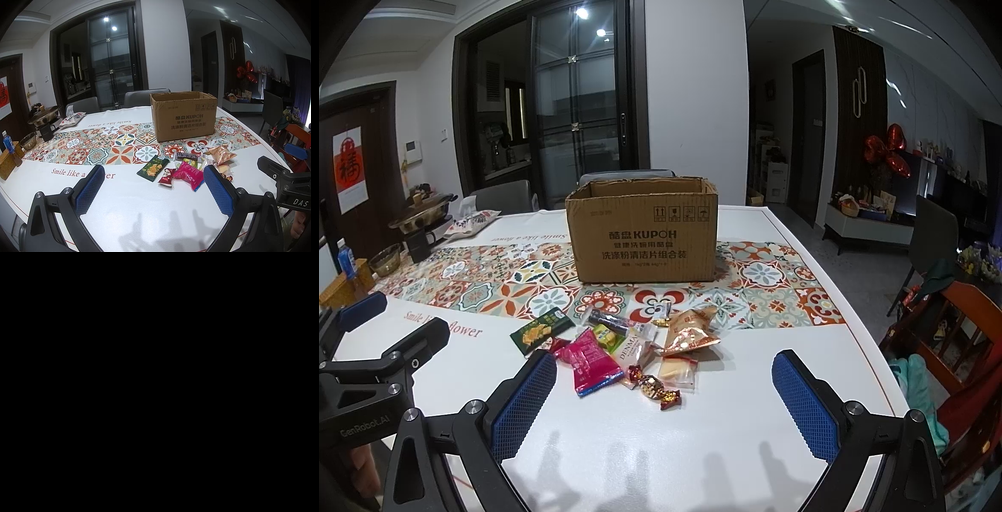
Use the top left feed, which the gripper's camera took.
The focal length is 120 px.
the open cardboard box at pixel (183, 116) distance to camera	0.394 metres
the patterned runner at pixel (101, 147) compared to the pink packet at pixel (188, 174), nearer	the pink packet
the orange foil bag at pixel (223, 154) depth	0.298 metres
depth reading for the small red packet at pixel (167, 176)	0.274 metres
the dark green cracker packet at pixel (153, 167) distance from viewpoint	0.315 metres
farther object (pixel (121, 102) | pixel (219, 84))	pixel (219, 84)
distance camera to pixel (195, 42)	2.878 metres
